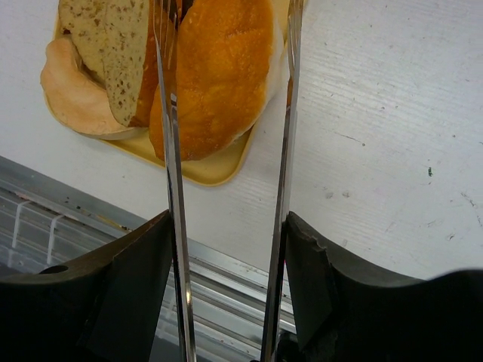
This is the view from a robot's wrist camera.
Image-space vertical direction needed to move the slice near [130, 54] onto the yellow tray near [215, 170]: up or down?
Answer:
Down.
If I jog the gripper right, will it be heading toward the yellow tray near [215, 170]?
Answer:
No.
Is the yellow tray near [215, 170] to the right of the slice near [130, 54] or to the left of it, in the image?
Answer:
Right.
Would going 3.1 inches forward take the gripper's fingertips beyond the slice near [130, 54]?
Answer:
No.
